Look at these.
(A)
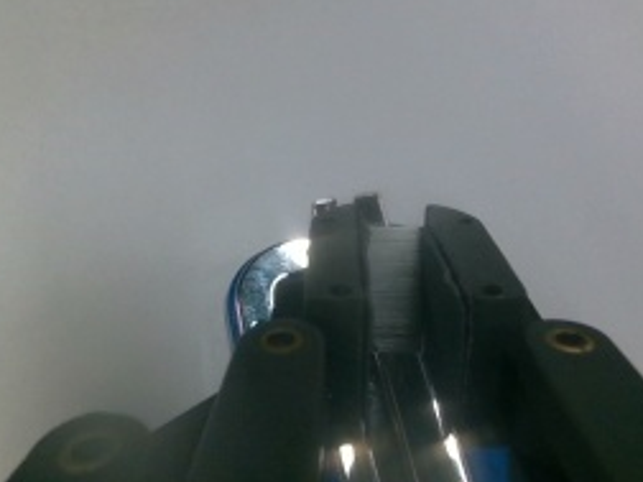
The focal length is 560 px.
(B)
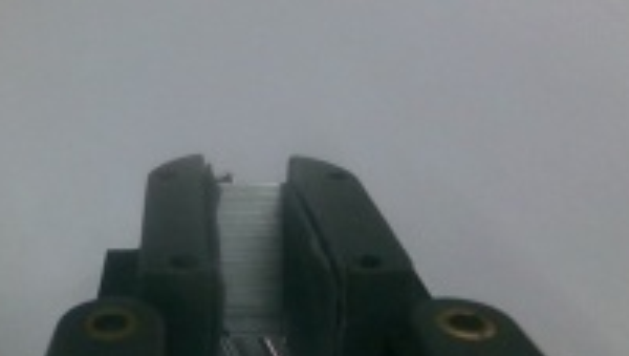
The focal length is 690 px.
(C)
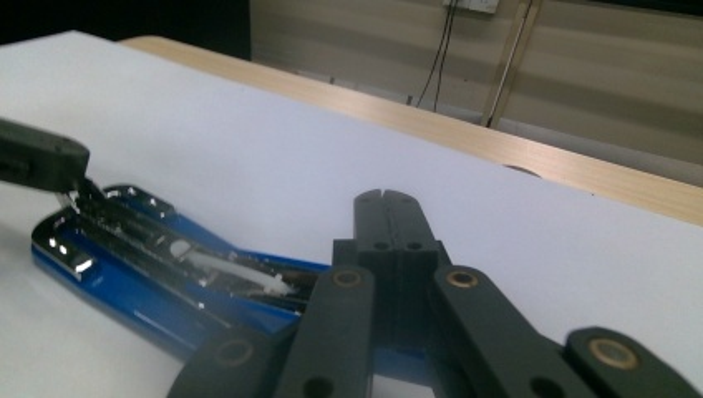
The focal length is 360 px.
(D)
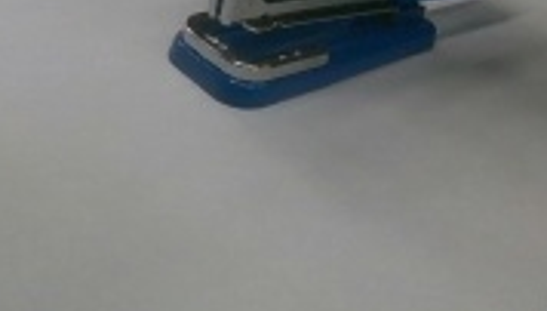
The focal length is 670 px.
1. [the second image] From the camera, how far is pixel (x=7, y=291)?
15.5 centimetres
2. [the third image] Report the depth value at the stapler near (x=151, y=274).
14.9 centimetres
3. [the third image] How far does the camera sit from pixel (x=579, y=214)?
23.1 centimetres
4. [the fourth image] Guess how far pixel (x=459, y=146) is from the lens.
28.8 centimetres
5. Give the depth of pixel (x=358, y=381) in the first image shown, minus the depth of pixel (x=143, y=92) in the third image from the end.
-11.1 centimetres
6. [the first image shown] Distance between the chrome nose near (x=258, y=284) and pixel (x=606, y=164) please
12.1 centimetres
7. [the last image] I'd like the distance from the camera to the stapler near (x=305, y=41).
30.2 centimetres
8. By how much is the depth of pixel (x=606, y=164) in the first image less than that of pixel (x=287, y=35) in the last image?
12.3 centimetres
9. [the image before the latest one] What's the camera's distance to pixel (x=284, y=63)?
159.1 centimetres
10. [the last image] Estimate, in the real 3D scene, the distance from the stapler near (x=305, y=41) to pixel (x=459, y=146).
7.8 centimetres
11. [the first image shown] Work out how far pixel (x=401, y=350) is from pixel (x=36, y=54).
16.1 centimetres
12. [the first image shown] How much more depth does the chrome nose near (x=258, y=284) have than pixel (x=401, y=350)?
2.8 centimetres
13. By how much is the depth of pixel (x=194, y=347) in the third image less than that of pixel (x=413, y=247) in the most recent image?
9.3 centimetres
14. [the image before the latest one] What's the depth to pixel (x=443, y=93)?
137.8 centimetres
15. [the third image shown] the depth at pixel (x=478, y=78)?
130.0 centimetres
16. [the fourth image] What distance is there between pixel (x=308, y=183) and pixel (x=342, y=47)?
8.8 centimetres
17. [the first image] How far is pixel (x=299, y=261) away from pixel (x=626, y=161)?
11.8 centimetres
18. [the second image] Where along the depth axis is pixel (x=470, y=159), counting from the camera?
18.6 centimetres
